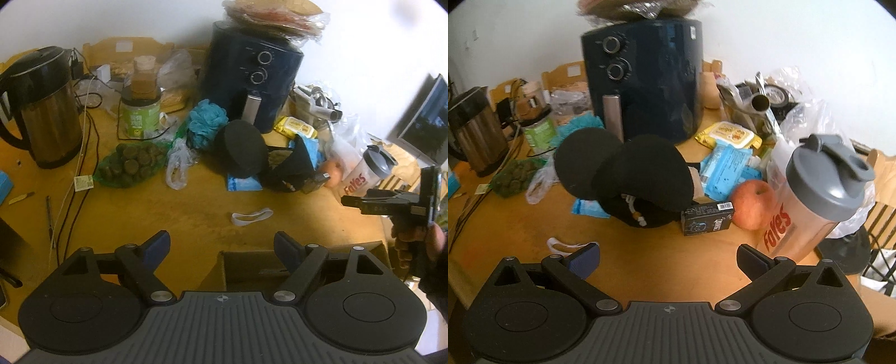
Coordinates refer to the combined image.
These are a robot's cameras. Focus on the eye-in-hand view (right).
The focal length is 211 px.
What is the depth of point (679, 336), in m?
0.046
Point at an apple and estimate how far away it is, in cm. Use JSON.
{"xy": [753, 204], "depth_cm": 27.3}
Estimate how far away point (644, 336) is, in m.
0.045
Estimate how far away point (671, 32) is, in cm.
27.2
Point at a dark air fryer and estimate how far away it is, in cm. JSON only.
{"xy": [643, 73], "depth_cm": 31.9}
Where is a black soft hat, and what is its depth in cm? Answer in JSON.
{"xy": [641, 179], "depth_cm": 25.5}
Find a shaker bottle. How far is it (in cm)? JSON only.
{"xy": [820, 198], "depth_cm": 14.0}
